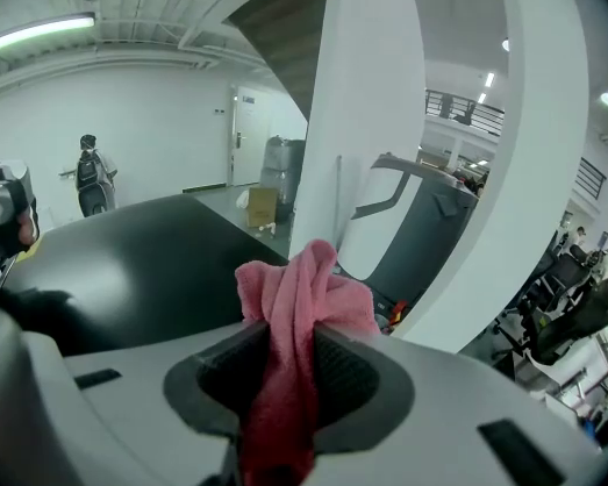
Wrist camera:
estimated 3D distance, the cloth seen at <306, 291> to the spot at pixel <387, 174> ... 44.8 in.
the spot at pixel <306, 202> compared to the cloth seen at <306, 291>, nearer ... The cloth seen at <306, 291>.
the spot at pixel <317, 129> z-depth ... 36.1 in.
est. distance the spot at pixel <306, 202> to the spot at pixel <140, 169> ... 116.5 in.
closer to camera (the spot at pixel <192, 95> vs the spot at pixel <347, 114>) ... The spot at pixel <347, 114>.
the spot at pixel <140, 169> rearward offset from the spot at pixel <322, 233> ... 24.6 in.
